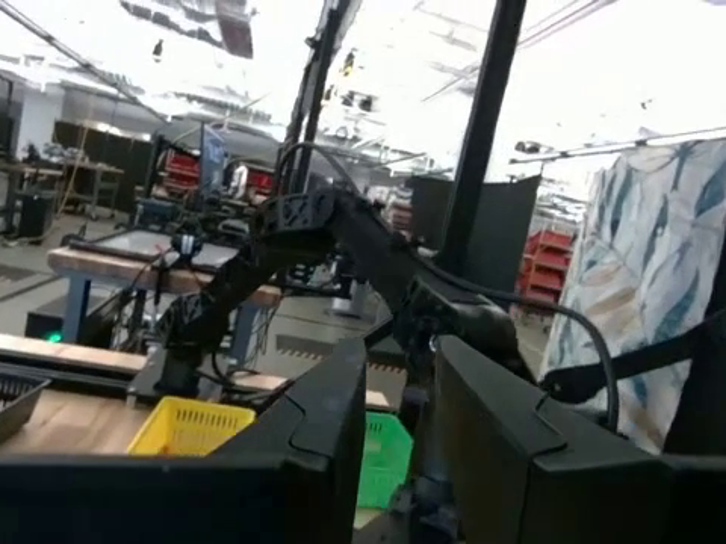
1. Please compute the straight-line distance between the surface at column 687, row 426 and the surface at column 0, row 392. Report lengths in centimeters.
Best guess: 203.6 centimeters.
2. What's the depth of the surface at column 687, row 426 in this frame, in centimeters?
I'd say 175.4 centimeters.
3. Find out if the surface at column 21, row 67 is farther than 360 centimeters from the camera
yes
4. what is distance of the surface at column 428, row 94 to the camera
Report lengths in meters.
About 4.929 meters from the camera.
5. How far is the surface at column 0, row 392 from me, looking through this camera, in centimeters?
Its depth is about 57.6 centimeters.
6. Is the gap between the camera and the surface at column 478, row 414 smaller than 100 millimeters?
yes
